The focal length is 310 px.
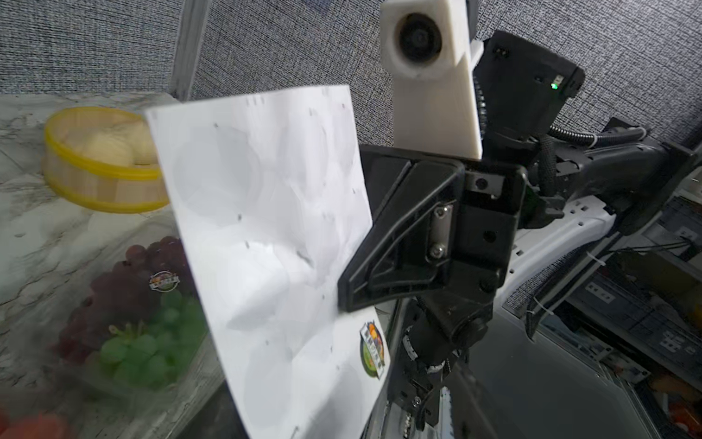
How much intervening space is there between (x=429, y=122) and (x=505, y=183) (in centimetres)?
4.6

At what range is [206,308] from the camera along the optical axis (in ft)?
0.214

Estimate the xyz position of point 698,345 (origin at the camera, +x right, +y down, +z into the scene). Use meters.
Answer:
(1.736, 0.582, 1.614)

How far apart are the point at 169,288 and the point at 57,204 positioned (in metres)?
0.219

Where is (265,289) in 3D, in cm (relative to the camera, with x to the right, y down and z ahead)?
(-2.2, 1.7, 8.0)

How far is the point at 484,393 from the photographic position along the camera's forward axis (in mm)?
84

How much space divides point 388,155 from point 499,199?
2.27 inches

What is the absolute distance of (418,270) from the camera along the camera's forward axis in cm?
15.2

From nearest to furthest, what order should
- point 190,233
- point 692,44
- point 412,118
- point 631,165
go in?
point 190,233 < point 412,118 < point 631,165 < point 692,44

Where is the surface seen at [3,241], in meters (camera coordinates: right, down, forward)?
(-0.355, 0.020, 0.311)

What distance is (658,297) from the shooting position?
175.1 centimetres

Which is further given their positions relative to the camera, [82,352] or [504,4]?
[504,4]

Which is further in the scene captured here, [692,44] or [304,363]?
[692,44]

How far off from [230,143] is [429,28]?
0.098m

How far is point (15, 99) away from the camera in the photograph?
0.455m

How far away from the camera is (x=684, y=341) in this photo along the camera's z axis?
5.341 ft

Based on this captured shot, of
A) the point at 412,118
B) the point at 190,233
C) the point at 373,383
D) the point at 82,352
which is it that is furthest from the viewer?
the point at 82,352

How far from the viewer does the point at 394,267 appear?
141 millimetres

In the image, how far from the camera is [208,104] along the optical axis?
2.51 inches

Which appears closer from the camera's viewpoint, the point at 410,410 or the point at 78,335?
the point at 78,335

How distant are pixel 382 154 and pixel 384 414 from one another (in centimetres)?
33.7

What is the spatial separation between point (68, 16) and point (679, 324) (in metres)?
2.541

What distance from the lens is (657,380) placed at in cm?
181.4
